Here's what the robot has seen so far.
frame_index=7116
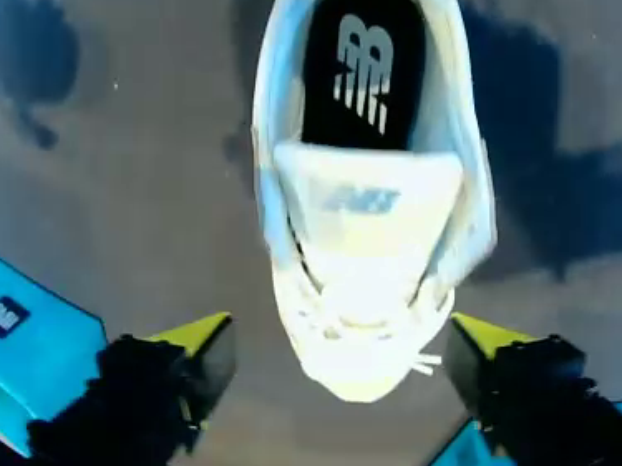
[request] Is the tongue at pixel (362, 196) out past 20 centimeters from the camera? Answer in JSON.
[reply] {"result": false}
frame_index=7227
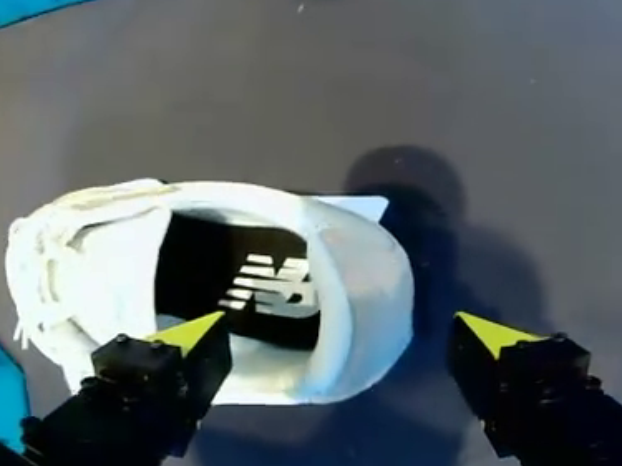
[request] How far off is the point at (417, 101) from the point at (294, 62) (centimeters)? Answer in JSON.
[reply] {"result_cm": 8.5}
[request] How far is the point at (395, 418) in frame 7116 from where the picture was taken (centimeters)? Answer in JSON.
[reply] {"result_cm": 32.1}
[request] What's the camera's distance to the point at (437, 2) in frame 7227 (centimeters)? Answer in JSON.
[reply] {"result_cm": 19.4}
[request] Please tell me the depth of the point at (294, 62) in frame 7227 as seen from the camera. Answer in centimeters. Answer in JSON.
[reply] {"result_cm": 21.2}
